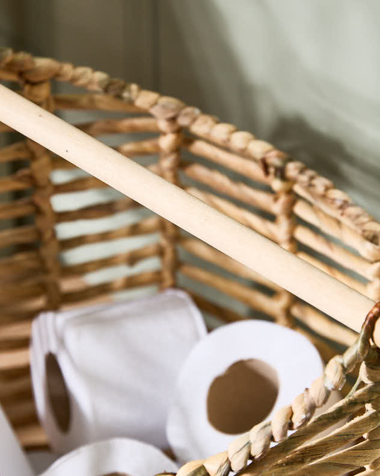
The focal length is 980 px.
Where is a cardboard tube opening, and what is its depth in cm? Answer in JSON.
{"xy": [58, 393], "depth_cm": 64.8}
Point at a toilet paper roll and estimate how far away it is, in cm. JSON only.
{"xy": [111, 368], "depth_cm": 61.0}
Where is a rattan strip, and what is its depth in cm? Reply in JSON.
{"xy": [45, 220], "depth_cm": 64.0}
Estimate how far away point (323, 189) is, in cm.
53.4
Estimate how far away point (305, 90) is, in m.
0.623
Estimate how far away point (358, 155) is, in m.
0.601
